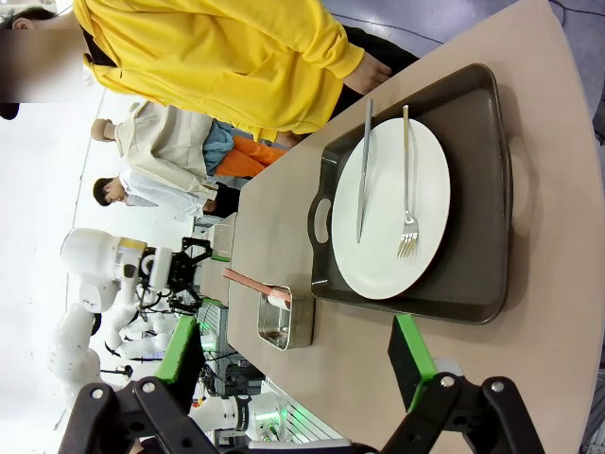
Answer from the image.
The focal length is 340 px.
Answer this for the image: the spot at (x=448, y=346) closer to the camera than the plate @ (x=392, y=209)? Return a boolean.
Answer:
true
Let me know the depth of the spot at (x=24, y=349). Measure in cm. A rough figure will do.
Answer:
346 cm
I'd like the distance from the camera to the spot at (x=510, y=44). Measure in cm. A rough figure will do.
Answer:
32 cm
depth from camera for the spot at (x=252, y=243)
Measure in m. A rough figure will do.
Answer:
1.08 m
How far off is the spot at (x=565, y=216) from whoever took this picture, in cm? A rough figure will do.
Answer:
26 cm
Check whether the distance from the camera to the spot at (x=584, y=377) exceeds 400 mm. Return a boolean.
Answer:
false
